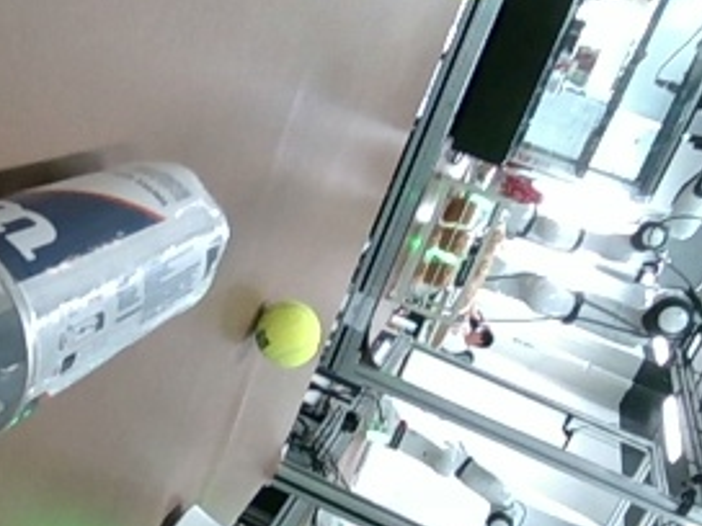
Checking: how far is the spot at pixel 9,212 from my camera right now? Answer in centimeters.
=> Looks like 32.6 cm.
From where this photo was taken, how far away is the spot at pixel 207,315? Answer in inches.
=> Its depth is about 31.9 in.
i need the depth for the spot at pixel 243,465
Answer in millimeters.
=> It's about 1341 mm away.
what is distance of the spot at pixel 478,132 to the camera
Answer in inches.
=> Roughly 87.2 in.
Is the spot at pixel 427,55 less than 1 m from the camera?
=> No
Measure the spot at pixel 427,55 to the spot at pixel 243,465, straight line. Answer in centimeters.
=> roughly 60.6 cm
